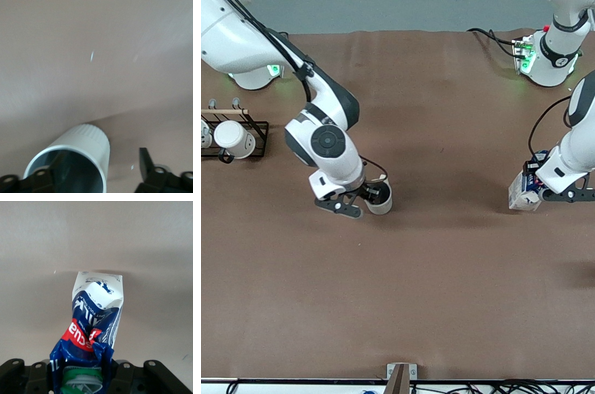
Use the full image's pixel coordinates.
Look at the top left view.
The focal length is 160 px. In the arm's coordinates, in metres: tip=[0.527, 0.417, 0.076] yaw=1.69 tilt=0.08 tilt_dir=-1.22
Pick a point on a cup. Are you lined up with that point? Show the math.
Cup: at (89, 148)
Spot straight below the gripper: (104, 153)
Gap right in the image ~ -0.016 m
Gap up in the image ~ 0.006 m
Image right, in the arm's axes = (cos(yaw), sin(yaw)) = (cos(1.69), sin(1.69)) = (-0.119, 0.993)
Image up, in the arm's axes = (-sin(yaw), cos(yaw)) = (-0.993, -0.119)
Move = gap right * image right + gap up * image up = -0.016 * (-0.119, 0.993) + 0.006 * (-0.993, -0.119) = (-0.004, -0.017) m
New position = tip + move = (0.527, 0.417) + (-0.004, -0.017) = (0.523, 0.400) m
Distance to move = sqrt((-0.004)**2 + (-0.017)**2) = 0.017 m
Lined up (within 0.02 m)? 0.017 < 0.02, so yes
